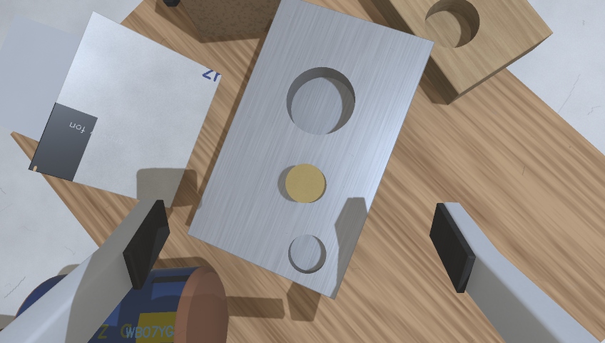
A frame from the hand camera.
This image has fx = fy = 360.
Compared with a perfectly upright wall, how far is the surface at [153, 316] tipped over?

Roughly 65°.

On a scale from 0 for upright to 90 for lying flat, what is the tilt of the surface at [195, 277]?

Roughly 14°.

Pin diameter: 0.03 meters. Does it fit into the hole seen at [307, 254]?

No.

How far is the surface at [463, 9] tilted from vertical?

Roughly 0°.

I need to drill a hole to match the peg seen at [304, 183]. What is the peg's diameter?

Roughly 0.02 meters.

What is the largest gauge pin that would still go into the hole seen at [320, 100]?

Roughly 0.04 meters.

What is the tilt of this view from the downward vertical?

Roughly 9°.

